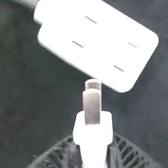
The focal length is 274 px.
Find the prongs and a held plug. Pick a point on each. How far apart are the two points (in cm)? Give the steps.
Prongs: at (92, 101), depth ≈ 10.9 cm
Held plug: at (94, 128), depth ≈ 11.4 cm
Gap in the image plane ≈ 1.1 cm
Depth gap = 11.4 − 10.9 = 0.5 cm
Total distance = √(gap in the image plane² + depth gap²) = √(1.1² + 0.5²) = 1.2 cm
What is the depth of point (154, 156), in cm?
15.0
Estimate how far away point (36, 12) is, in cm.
12.3
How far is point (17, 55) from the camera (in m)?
0.141
